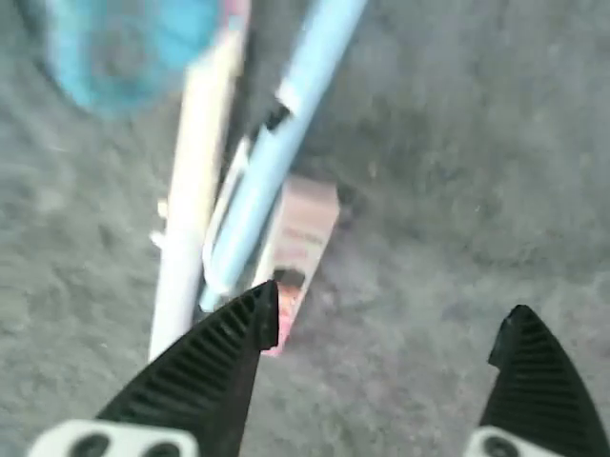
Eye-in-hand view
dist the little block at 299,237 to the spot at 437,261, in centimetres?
4.9 centimetres.

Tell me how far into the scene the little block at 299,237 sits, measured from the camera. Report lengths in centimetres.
12.2 centimetres.

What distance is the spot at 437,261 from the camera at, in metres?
0.141 metres.

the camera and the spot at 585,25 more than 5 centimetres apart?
Yes.

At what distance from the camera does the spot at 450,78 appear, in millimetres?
117 millimetres.

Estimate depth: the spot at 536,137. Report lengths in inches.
4.9 inches.

